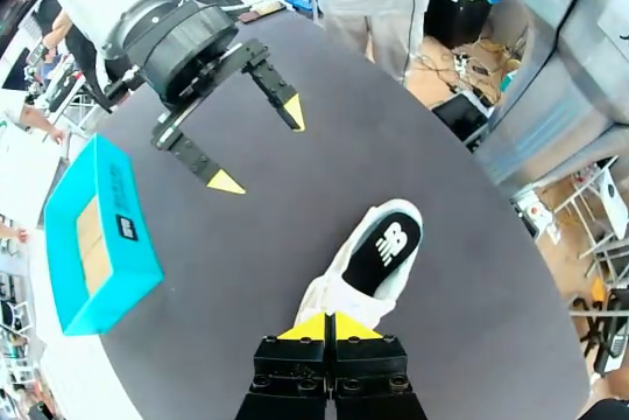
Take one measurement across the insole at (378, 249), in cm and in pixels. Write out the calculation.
Real size ≈ 5.6 cm
Edges: (366, 239), (398, 266)
Size in the image = √((398 − 366)² + (266 − 239)²) = 42 px
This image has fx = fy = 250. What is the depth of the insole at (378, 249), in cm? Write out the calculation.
Distance from the camera = focal length × real size / size in the image = 250 × 5.6 / 42 = 33.3 cm
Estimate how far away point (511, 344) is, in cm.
33.3
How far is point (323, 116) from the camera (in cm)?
47.1
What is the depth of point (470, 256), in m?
0.385
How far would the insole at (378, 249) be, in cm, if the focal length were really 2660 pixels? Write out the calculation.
Distance from the camera = focal length × real size / size in the image = 2660 × 5.6 / 42 = 354.7 cm
